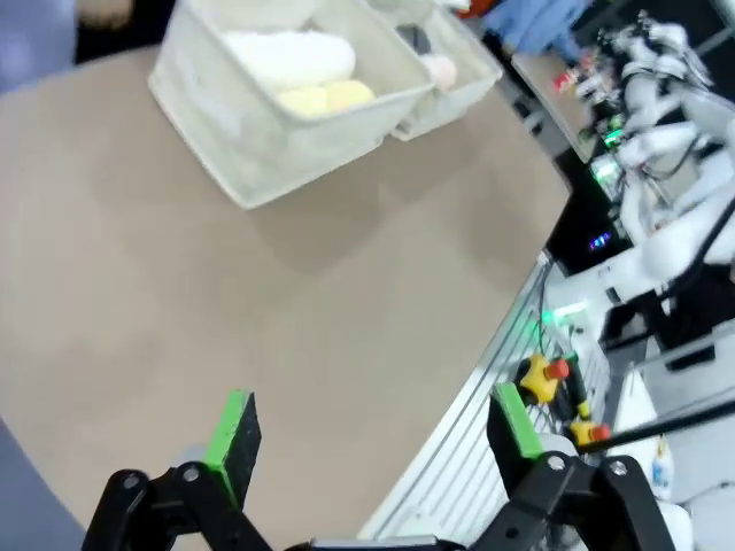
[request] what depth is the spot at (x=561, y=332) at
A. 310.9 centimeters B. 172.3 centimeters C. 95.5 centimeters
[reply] C.
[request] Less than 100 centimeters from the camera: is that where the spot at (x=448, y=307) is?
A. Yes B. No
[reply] A.
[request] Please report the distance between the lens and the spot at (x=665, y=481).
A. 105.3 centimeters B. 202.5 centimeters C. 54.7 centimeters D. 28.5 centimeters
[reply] A.
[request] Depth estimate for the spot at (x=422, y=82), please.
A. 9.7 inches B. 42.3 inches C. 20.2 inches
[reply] C.
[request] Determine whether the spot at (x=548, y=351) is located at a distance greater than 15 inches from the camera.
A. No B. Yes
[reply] B.
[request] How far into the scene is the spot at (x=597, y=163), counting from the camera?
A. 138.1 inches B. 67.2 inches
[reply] B.
